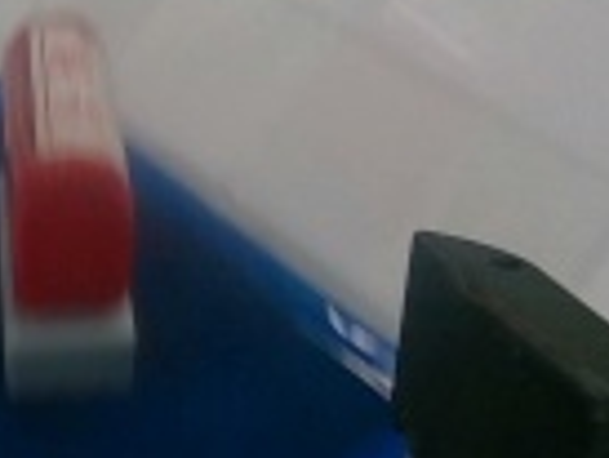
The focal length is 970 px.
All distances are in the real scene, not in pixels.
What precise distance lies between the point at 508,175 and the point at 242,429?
0.103 m

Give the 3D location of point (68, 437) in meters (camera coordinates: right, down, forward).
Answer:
(-0.042, 0.038, 0.168)

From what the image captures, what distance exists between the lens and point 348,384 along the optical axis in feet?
0.619

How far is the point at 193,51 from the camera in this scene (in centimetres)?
25.0

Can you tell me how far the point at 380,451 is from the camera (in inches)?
7.10

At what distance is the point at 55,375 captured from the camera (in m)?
0.171

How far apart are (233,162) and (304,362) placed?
0.076 meters

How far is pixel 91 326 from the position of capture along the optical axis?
16.8 centimetres

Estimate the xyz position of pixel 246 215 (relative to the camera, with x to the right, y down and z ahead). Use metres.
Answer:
(-0.015, -0.003, 0.238)

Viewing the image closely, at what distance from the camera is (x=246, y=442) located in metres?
0.176

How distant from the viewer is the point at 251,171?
249 millimetres

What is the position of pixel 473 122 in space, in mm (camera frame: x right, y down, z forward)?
(37, -25, 242)

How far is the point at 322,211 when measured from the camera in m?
0.244

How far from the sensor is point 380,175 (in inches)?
9.97
